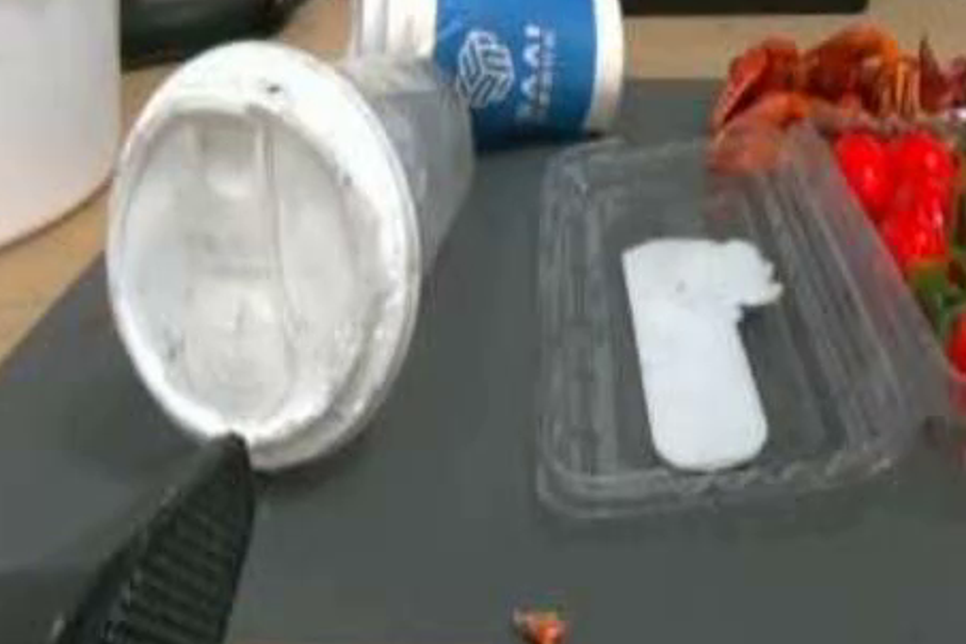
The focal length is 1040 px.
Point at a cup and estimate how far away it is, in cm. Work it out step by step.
Location: (288, 184)
Edge pixels: (113, 178), (419, 293)
Apparent span = sqrt((419 - 113)**2 + (293 - 178)**2) = 327 px
Real span ~ 8.5 cm
Distance = focal length * real span / apparent span = 1040 * 8.5 / 327 = 27.0 cm
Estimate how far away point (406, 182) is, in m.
0.32
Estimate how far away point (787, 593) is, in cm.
26.3
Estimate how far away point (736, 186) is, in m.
0.44
